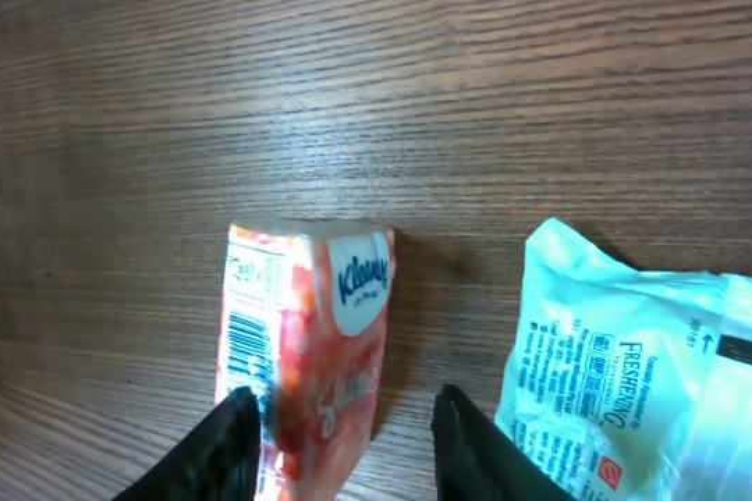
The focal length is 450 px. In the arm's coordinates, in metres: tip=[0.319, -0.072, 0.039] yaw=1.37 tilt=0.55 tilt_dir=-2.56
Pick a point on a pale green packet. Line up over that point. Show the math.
Pale green packet: at (646, 418)
Going straight down, the gripper lands at: (408, 351)
Error right in the picture ≈ 0.058 m
Error up in the picture ≈ 0.002 m
Picture right, in the arm's axes = (cos(yaw), sin(yaw)) = (cos(1.37), sin(1.37)) = (0.199, 0.980)
Picture up, in the arm's axes = (-sin(yaw), cos(yaw)) = (-0.980, 0.199)
Move = error right × picture right + error up × picture up = 0.058 × (0.199, 0.980) + 0.002 × (-0.980, 0.199) = (0.010, 0.057) m
Goal = tip + move = (0.319, -0.072) + (0.010, 0.057) = (0.329, -0.015) m
Distance to move = √(0.010² + 0.057²) = 0.058 m
Lined up to begin with (within 0.02 m)? 0.058 ≥ 0.02, so no
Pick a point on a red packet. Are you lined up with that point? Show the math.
Red packet: at (309, 270)
Going straight down, the gripper lands at: (408, 351)
Error right in the picture ≈ -0.005 m
Error up in the picture ≈ 0.031 m
Picture right, in the arm's axes = (cos(yaw), sin(yaw)) = (cos(1.37), sin(1.37)) = (0.199, 0.980)
Picture up, in the arm's axes = (-sin(yaw), cos(yaw)) = (-0.980, 0.199)
Move = error right × picture right + error up × picture up = -0.005 × (0.199, 0.980) + 0.031 × (-0.980, 0.199) = (-0.031, 0.001) m
Goal = tip + move = (0.319, -0.072) + (-0.031, 0.001) = (0.288, -0.071) m
Distance to move = √((-0.031)² + 0.001²) = 0.031 m
Lined up (within 0.02 m)? 0.031 ≥ 0.02, so no
